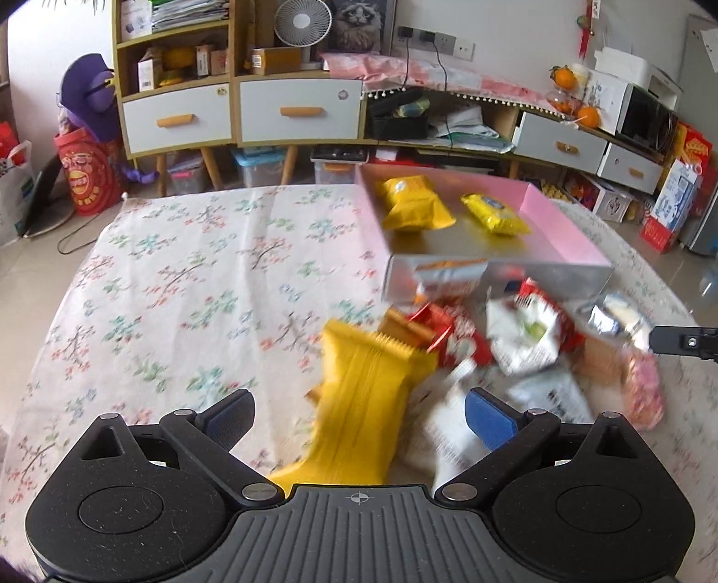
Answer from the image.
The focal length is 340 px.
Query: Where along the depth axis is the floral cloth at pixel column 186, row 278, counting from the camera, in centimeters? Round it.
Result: 29
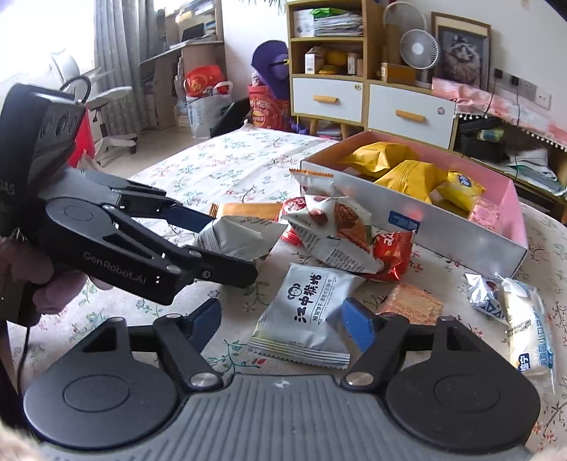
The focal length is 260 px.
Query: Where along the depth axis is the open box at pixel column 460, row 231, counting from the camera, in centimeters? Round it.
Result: 19
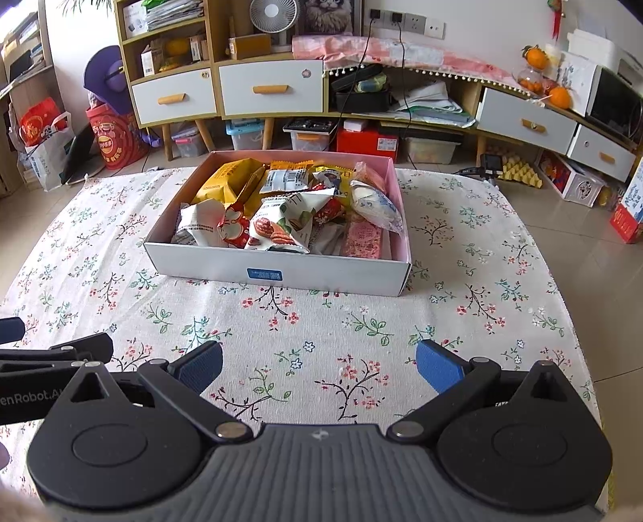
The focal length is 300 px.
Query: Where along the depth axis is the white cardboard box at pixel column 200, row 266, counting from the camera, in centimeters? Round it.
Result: 27
